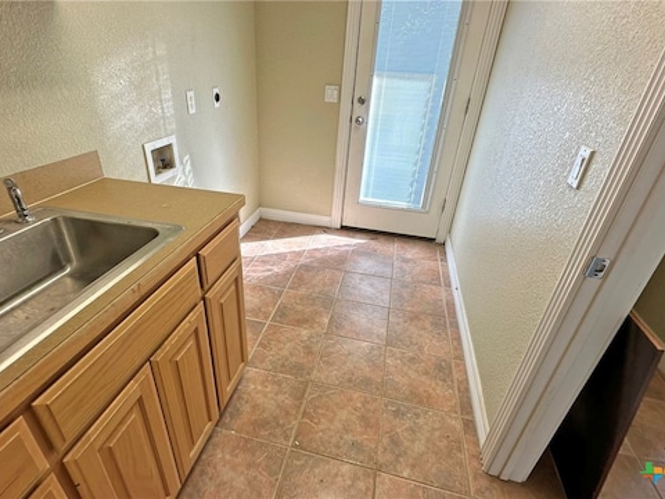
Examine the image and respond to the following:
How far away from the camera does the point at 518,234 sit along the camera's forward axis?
1.42 m

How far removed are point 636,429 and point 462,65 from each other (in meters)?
2.13

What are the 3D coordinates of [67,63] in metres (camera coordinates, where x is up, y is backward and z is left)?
(0.62, -1.14, 0.89)

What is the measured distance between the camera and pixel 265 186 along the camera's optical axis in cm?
306

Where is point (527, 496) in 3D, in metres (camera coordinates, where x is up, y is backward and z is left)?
(-0.86, -1.31, -0.67)

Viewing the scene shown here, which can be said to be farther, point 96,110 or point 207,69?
point 207,69

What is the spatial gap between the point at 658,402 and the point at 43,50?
110 inches

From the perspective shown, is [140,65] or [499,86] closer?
[140,65]

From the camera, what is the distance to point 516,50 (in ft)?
6.08

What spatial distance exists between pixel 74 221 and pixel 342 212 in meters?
2.19

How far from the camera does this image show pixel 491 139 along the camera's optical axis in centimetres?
207

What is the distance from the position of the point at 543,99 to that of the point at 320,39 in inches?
64.6

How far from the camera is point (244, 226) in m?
2.87

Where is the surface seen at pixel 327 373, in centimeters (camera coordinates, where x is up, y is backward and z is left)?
(-59, -172, 3)

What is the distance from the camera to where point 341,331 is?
6.50 ft

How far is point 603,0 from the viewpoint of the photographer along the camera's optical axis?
0.98 m

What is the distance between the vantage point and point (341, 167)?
2824 mm

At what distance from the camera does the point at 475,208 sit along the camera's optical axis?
2.17 metres

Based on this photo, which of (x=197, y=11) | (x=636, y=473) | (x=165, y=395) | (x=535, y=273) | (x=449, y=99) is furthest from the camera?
(x=449, y=99)

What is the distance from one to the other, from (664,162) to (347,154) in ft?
7.07

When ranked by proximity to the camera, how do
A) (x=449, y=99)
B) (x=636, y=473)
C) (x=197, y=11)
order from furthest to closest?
(x=449, y=99) > (x=197, y=11) > (x=636, y=473)

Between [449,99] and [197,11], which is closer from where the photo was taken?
[197,11]

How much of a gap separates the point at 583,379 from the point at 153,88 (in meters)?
1.94
